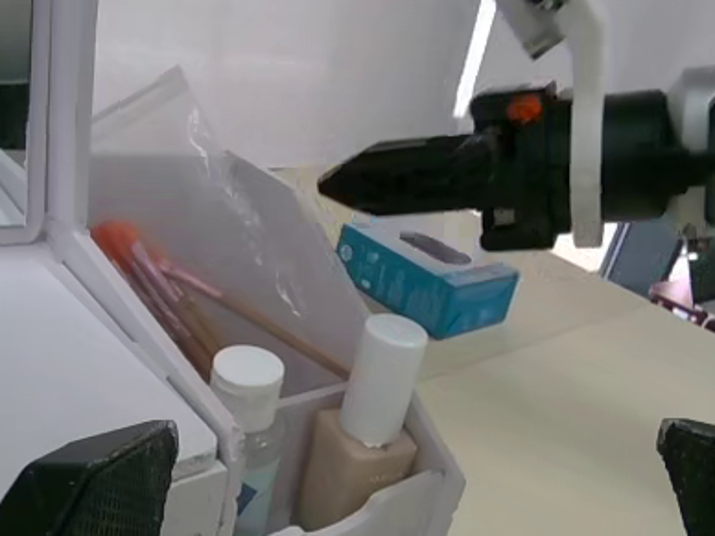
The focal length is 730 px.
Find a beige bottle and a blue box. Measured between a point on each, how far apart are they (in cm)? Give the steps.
Beige bottle: pixel (362, 444), depth ≈ 27.8 cm
Blue box: pixel (411, 264), depth ≈ 53.3 cm
Difference across the image ≈ 11.2 cm
Depth difference = 53.3 − 27.8 = 25.5 cm
Total distance = √(difference across the image² + depth difference²) = √(11.2² + 25.5²) = 27.9 cm
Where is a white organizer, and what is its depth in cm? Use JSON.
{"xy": [0, 343], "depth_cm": 21.0}
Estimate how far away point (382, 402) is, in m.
0.27
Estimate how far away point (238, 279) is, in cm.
33.2
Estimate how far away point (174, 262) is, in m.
0.31
